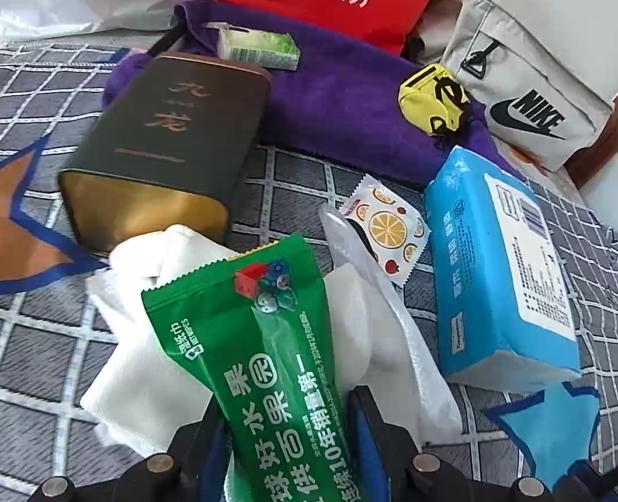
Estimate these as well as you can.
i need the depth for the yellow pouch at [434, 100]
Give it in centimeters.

Estimated at 33.1 centimeters.

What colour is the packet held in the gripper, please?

It is mostly green.

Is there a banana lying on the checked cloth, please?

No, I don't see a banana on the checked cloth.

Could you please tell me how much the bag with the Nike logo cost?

I'm sorry, but the price of the bag can't be told from this photo.

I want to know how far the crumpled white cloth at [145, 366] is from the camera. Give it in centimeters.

Its depth is about 9.9 centimeters.

